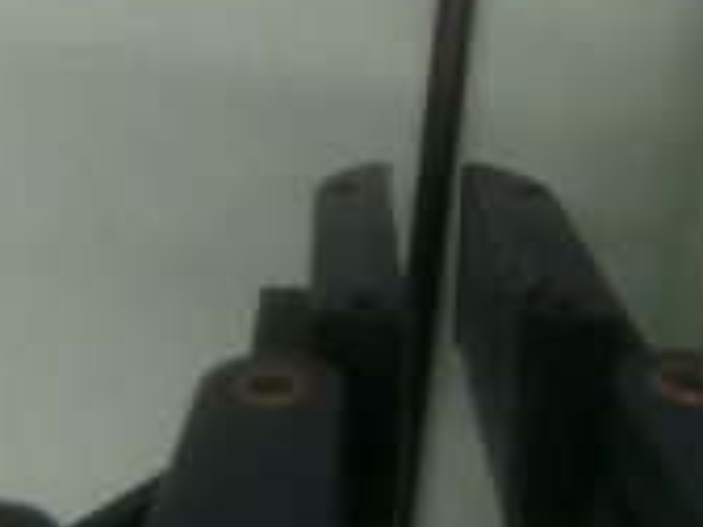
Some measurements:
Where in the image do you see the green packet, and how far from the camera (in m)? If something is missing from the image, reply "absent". absent
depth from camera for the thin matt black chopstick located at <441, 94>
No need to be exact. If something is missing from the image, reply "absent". Approximately 0.10 m
